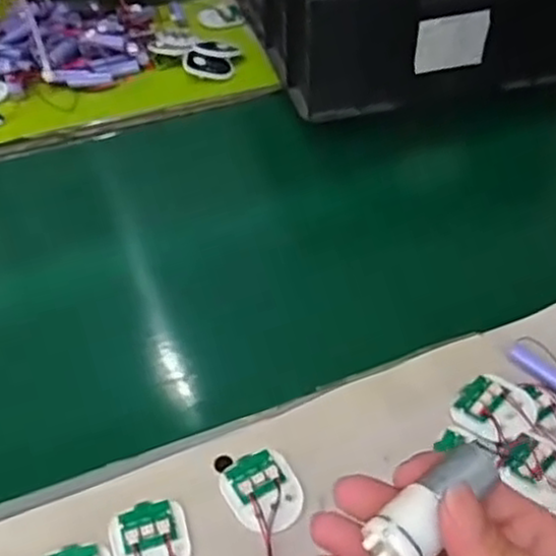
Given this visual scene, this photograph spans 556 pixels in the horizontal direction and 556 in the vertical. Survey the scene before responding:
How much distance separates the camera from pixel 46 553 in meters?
0.467

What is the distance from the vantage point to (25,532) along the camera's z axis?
0.481 metres

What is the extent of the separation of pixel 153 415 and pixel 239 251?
25.1 centimetres

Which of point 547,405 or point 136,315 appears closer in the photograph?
point 547,405

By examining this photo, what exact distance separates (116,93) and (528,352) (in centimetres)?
54.4

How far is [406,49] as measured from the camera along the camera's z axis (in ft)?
2.566

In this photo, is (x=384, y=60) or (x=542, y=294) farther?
(x=542, y=294)

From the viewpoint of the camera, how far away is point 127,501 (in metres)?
0.488

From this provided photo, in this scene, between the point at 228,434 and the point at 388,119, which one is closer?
the point at 228,434

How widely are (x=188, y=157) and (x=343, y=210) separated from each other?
0.705 feet

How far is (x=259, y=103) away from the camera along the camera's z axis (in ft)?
3.058

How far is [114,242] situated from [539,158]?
565mm

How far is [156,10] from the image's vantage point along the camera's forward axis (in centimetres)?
93.5

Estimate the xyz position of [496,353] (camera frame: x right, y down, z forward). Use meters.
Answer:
(0.177, 0.061, 0.577)

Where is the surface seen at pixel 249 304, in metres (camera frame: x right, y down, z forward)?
(-0.038, 0.037, 0.993)

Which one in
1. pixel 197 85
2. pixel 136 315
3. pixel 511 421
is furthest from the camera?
pixel 136 315

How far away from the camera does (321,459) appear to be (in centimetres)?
51.1

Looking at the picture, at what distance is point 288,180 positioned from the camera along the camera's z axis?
95.6 cm

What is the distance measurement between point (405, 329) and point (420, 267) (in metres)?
0.088

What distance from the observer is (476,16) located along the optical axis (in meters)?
0.767

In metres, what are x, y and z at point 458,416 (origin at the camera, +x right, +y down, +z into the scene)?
(0.135, 0.103, 0.530)

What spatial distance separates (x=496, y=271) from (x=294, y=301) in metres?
0.272

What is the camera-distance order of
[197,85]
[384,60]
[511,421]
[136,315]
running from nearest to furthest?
[511,421] → [384,60] → [197,85] → [136,315]
